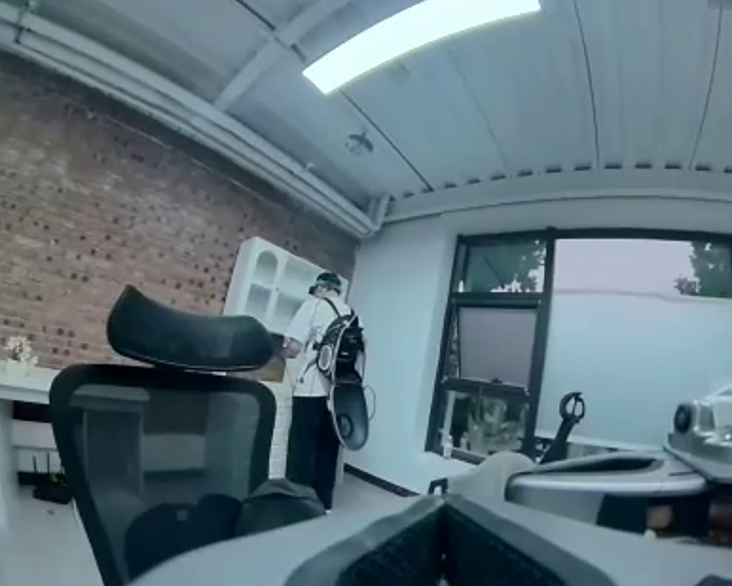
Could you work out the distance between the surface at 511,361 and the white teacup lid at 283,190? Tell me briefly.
I can't find the white teacup lid in this picture.

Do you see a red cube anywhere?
no

